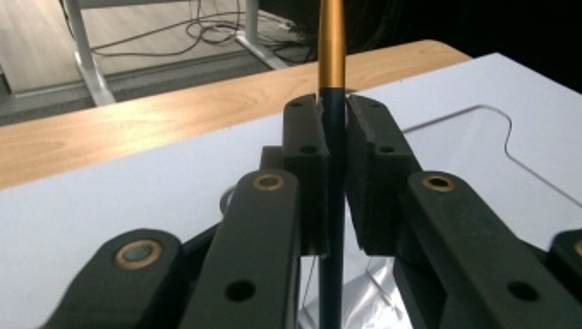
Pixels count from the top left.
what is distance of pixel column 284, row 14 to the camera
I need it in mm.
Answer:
Pixel column 284, row 14 sits about 1803 mm away.
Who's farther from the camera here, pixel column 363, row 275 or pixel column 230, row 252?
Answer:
Pixel column 363, row 275, I'd say.
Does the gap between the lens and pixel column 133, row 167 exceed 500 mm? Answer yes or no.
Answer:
No.
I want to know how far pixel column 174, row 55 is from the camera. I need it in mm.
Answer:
The depth is 1686 mm.
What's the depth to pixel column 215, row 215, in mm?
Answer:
It's 232 mm away.
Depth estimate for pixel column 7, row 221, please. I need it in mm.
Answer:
213 mm from the camera.
